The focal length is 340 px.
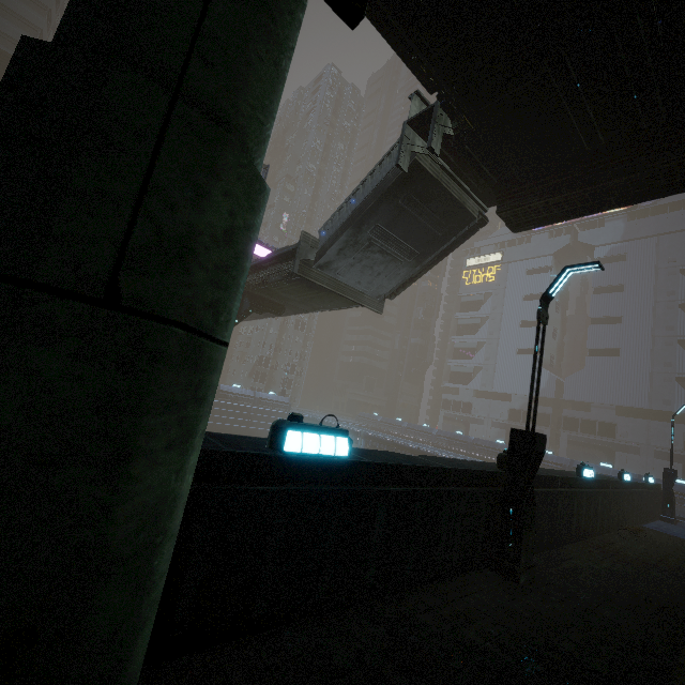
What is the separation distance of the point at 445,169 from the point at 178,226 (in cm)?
1380

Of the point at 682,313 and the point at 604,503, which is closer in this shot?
the point at 604,503

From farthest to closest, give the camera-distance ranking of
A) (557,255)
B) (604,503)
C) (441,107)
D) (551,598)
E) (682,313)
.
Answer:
(557,255), (682,313), (604,503), (441,107), (551,598)

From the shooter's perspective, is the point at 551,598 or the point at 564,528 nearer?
the point at 551,598

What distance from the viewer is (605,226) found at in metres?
66.3

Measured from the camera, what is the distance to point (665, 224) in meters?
59.3

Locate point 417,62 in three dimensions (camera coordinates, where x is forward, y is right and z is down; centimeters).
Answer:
(824, 182, -674)

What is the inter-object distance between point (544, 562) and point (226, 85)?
438 inches

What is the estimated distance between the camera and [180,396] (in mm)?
1060

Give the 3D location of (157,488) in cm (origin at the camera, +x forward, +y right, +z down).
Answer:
(103, -55, 44)

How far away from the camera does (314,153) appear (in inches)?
2859

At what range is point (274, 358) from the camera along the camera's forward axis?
68000 millimetres

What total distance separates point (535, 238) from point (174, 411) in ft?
295

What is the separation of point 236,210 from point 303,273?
13767 millimetres

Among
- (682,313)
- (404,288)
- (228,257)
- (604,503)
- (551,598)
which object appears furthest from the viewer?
(682,313)

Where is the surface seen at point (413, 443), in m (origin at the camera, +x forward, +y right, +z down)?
(39.94, 8.30, 11.79)

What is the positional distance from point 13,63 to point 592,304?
79743mm

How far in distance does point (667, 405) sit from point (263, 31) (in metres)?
73.2

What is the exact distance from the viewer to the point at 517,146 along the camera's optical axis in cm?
1000

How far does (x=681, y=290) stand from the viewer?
5544cm

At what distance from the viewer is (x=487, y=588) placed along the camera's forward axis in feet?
21.1

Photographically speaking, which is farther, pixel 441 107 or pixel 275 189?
pixel 275 189

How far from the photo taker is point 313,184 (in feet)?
237
